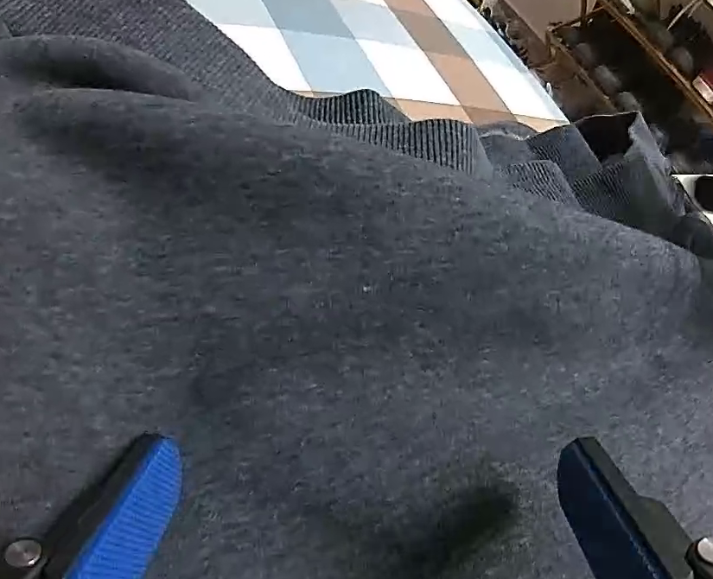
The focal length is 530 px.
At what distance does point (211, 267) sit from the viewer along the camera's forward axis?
0.116m

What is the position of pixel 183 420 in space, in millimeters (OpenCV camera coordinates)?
(-37, 28, 109)

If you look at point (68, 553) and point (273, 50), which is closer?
point (68, 553)

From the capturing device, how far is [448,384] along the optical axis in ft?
0.429

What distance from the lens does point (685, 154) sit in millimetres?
1160

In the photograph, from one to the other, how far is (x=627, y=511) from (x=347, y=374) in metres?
0.068

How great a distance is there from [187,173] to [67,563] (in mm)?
84

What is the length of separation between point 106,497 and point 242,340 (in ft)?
0.154

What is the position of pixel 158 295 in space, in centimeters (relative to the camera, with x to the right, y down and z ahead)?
(-4.3, 0.1, 11.2)

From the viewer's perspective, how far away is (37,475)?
0.085 metres

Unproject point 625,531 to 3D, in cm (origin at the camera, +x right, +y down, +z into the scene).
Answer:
(4.6, 4.2, 7.8)

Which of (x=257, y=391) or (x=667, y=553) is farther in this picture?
(x=257, y=391)

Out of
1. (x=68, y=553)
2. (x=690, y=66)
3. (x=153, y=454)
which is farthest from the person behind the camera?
(x=690, y=66)

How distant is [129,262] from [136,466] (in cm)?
4.5

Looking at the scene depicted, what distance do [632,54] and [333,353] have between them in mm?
1499

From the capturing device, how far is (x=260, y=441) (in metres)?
0.113

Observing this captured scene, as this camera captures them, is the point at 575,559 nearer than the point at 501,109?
Yes

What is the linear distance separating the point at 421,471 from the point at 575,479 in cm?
3.6

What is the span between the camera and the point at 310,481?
0.368 ft

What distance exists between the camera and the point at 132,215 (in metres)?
0.113

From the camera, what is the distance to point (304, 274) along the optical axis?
4.75 inches

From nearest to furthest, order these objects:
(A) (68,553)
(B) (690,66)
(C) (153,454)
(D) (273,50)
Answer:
(A) (68,553), (C) (153,454), (D) (273,50), (B) (690,66)

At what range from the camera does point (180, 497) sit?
4.01 inches
